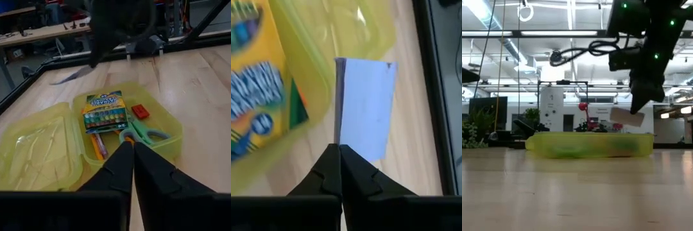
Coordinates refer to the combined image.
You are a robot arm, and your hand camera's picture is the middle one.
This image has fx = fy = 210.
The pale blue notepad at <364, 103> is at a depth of 13.7 centimeters.
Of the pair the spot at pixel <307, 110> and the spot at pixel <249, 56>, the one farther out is the spot at pixel <307, 110>.
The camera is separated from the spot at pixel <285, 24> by 16.4 centimeters.
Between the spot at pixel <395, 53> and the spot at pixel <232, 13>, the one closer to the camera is the spot at pixel <232, 13>.
